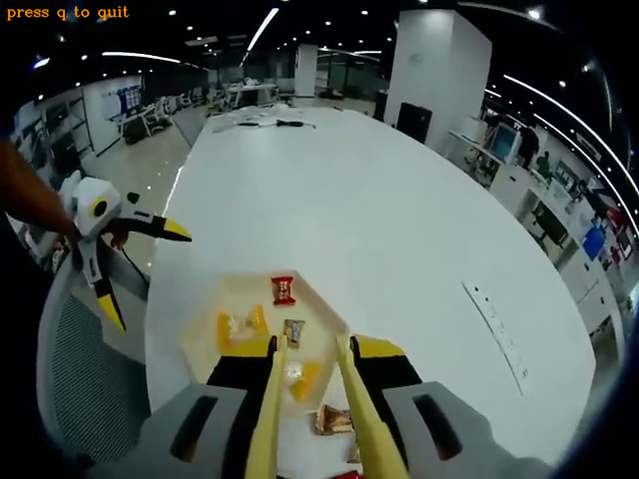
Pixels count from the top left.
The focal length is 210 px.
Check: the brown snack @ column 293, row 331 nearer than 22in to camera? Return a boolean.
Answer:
true
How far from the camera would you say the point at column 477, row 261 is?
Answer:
15.6in
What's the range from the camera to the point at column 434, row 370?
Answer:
9.2in
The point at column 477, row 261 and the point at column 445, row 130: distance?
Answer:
98.2in
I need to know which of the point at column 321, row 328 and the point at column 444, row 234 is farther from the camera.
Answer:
the point at column 444, row 234
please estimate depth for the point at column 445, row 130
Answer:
79.2in
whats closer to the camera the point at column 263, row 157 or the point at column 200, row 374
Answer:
the point at column 200, row 374
